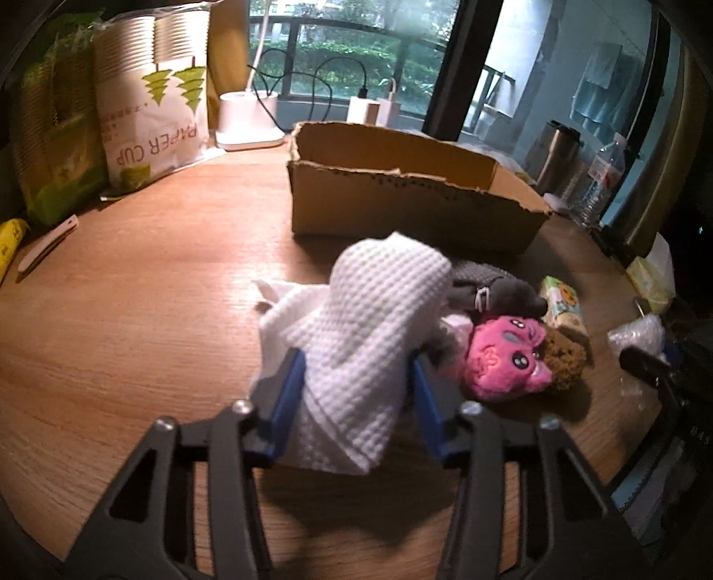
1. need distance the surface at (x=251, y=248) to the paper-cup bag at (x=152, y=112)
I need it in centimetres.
20.7 cm
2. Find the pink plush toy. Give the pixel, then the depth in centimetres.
(x=508, y=357), 13.7 cm
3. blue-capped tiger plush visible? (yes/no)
no
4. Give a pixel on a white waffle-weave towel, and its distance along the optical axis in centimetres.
(x=370, y=321), 10.9 cm
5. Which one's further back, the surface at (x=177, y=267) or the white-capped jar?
I can't answer that: there isn't a white-capped jar in the photo.
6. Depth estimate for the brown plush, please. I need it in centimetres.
15.1 cm
